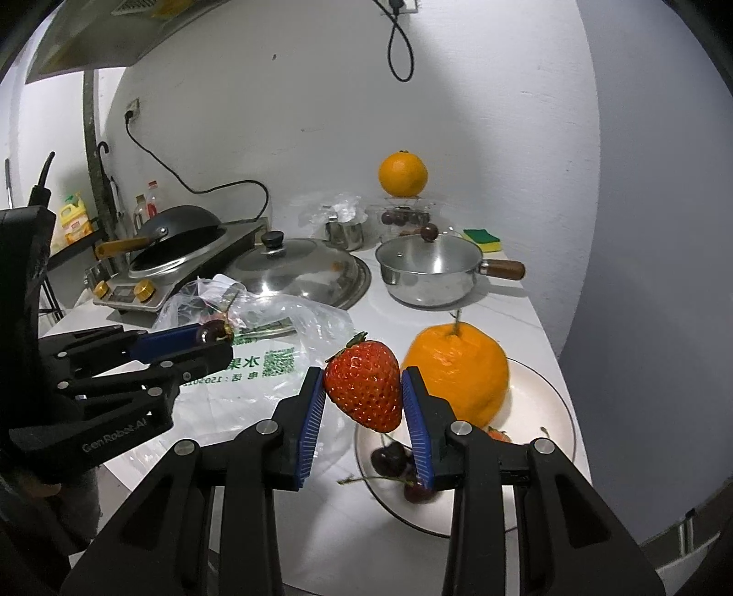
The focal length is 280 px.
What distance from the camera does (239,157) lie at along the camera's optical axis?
67.2cm

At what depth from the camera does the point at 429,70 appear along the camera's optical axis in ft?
1.528

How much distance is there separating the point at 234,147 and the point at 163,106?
1.300 ft

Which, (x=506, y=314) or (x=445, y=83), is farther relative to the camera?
(x=445, y=83)

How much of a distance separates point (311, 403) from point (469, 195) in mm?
639

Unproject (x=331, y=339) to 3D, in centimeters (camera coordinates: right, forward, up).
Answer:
(-3.2, 28.8, -4.1)

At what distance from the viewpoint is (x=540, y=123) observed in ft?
1.501

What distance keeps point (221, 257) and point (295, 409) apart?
537mm

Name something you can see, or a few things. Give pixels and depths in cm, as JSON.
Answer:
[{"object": "plate", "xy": [545, 403], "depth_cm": 20.4}, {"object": "orange", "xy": [458, 371], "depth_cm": 17.9}, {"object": "strawberry", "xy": [364, 384], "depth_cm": 10.7}]

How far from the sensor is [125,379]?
0.090 m

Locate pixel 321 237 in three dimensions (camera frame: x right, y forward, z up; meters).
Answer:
(-0.095, 0.650, 0.146)

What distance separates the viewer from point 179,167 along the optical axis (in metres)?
0.718

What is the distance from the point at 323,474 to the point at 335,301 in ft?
0.901

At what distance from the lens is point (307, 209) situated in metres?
0.714

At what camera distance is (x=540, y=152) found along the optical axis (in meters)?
0.495

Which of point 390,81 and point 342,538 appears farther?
point 390,81

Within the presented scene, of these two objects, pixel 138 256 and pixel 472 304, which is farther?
pixel 138 256

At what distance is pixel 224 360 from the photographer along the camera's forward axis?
155mm
